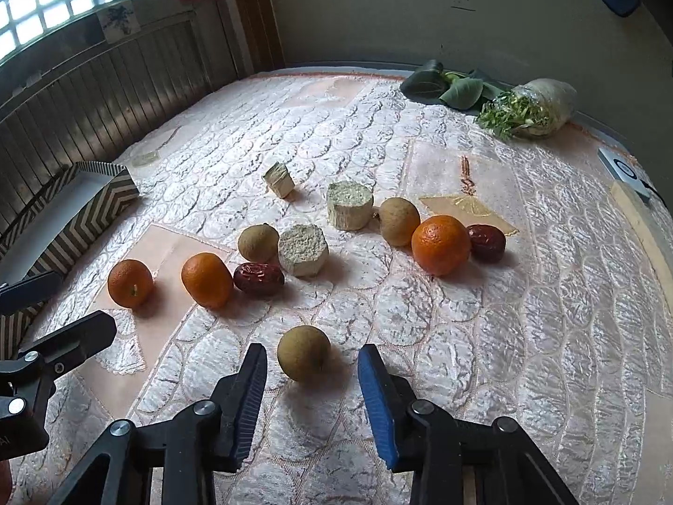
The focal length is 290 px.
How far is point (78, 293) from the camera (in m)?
0.192
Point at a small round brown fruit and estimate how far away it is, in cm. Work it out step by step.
Location: (304, 352)
Edges: (288, 377), (316, 327)
Apparent size = sqrt((316 - 288)^2 + (377 - 327)^2) = 57 px
Physical size ≈ 2.5 cm
Depth = focal length * physical size / apparent size = 290 * 2.5 / 57 = 12.7 cm
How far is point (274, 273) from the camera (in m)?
0.152
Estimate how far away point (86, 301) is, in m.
0.184
